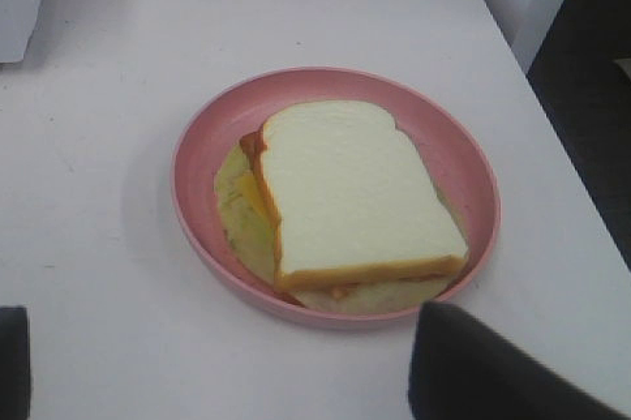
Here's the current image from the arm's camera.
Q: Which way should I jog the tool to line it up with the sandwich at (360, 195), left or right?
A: right
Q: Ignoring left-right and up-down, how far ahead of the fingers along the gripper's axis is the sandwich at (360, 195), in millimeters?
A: ~254 millimeters
